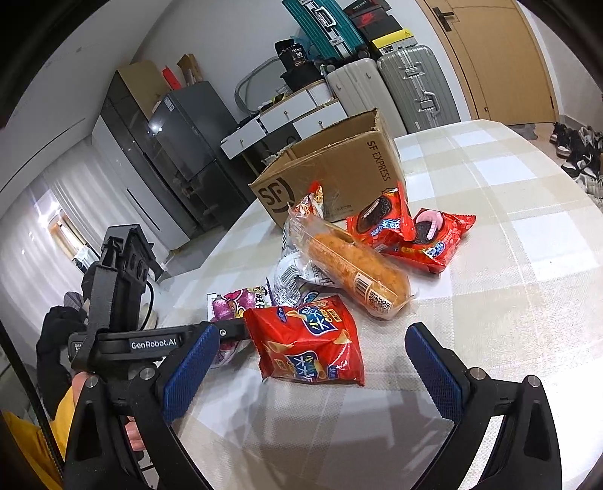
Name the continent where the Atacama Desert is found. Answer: South America
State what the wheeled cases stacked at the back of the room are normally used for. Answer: Carrying belongings when travelling
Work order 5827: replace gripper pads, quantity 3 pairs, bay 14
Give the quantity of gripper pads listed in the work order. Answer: 3 pairs
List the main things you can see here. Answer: There are packaged snacks, a cardboard box, a checked tablecloth, a gripper, suitcases, a dark fridge, a wooden door and some shoes.
Report the depth value at the point at pixel (508,271). Answer: approx. 6.3 inches
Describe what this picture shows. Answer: A gripper with blue pads reaches towards wrapped snacks on a table with a checked cloth, in a room with suitcases stacked in the background.
